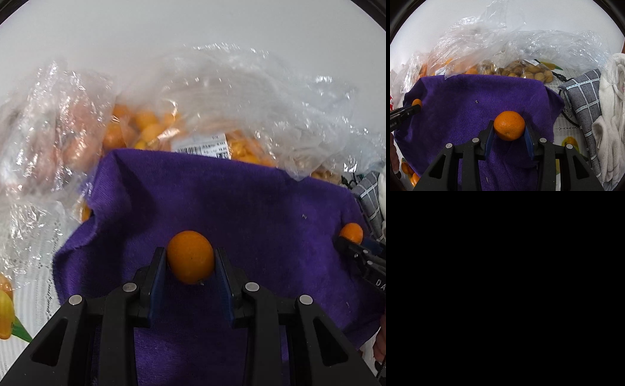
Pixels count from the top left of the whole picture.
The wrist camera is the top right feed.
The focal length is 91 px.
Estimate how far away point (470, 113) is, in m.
0.143
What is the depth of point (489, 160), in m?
0.101
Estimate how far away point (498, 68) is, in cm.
16.4
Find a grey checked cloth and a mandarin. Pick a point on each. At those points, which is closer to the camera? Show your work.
Grey checked cloth: at (584, 95), depth ≈ 11.8 cm
Mandarin: at (509, 127), depth ≈ 9.8 cm
Compare the depths: 9.8 < 11.8
Answer: mandarin
